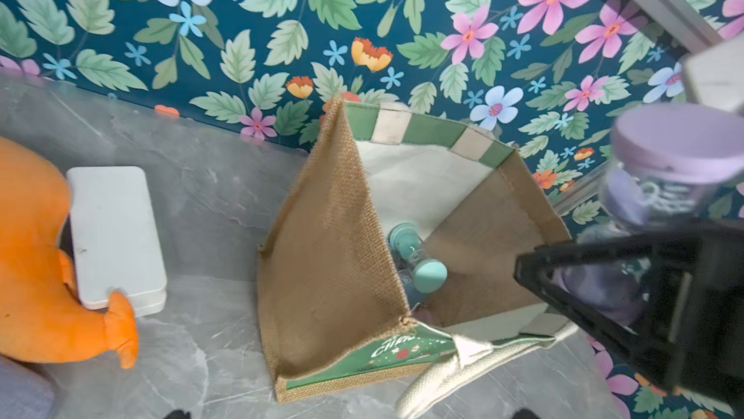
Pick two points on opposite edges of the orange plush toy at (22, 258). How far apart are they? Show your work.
Actual size ~ 16.6 cm
Edge pixels: (22, 147), (22, 360)
Apparent size = 360 - 147 = 213 px
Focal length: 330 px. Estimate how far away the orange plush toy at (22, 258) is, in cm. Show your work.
Depth = focal length * actual size / apparent size = 330 * 16.6 / 213 = 25.7 cm
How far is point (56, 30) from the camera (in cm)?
38.5
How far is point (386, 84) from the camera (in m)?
0.501
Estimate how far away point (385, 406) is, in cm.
40.7
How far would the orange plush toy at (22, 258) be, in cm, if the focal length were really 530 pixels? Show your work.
Depth = focal length * actual size / apparent size = 530 * 16.6 / 213 = 41.3 cm
